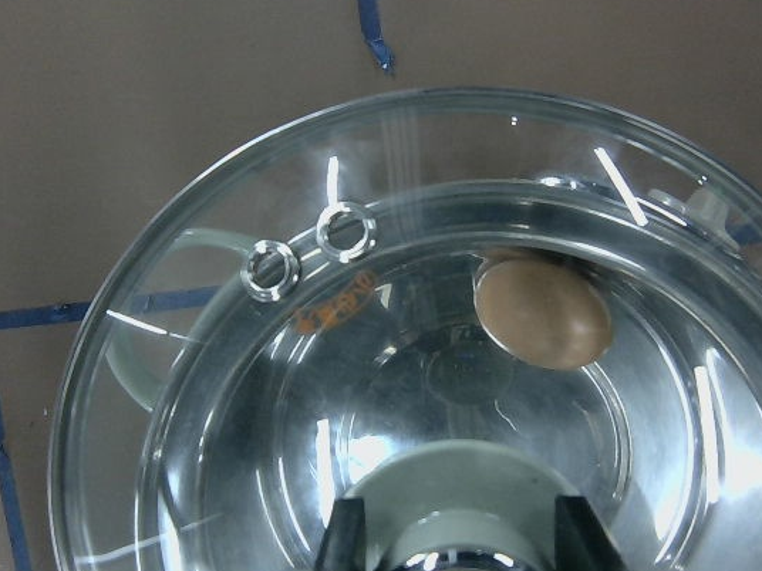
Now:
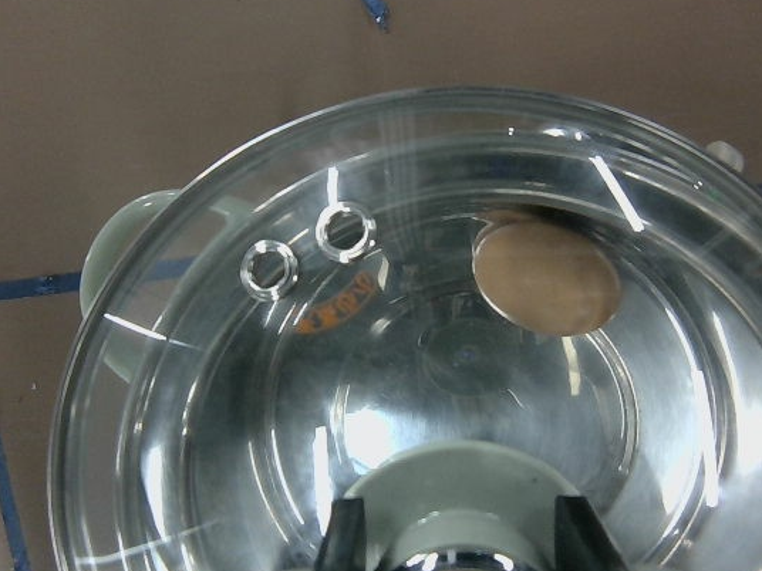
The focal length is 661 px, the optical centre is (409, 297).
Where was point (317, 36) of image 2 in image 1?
[326, 80]
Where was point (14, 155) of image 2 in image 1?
[33, 189]
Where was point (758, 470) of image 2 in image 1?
[744, 499]
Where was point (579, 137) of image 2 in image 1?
[574, 187]
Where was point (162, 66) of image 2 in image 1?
[178, 106]
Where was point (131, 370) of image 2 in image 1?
[152, 400]
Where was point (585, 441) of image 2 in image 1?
[580, 469]
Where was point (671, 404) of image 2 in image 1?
[663, 434]
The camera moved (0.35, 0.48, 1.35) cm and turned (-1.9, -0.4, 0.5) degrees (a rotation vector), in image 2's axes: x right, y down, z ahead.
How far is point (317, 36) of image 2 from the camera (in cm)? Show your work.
Match in image 1: (326, 80)
Lens distortion: small
Corrected for the turn = (326, 80) rotated by (1.9, 0.4, -0.5) degrees = (328, 56)
Shift in y = 56 - 36 = 20 px
Pixels from centre = 56 - 297 = -241 px
Depth = (focal length × move down - pixels from centre × move ahead) / shift = (661 × 0.48 - (-241) × 1.35) / 20 = (317.28 - (-325.35)) / 20 = 642.63 / 20 = 32.1 cm
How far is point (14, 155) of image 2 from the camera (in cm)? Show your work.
Match in image 1: (33, 189)
Lens distortion: small
Corrected for the turn = (33, 189) rotated by (1.9, 0.4, -0.5) degrees = (36, 170)
Shift in x = 36 - 14 = 22 px
Pixels from centre = 36 - 409 = -373 px
Depth = (focal length × move right - pixels from centre × move ahead) / shift = (661 × 0.35 - (-373) × 1.35) / 22 = (231.35 - (-503.55)) / 22 = 734.9 / 22 = 33.4 cm
